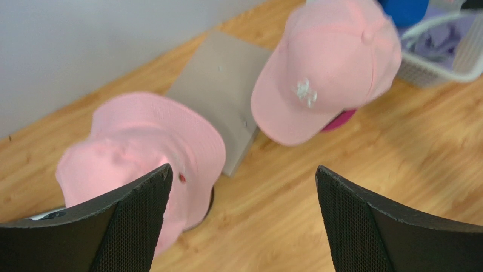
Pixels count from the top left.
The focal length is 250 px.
Q: In a horizontally mirrored copy of this shot, the pink bucket hat seen at (x=141, y=144) sits on which side of the pink baseball cap seen at (x=331, y=62), right or left?
A: Right
Q: Does nudging the pink baseball cap seen at (x=331, y=62) on its right side, as the camera sees it, move it farther or closer, relative to the pink bucket hat seen at (x=141, y=144)?
A: Closer
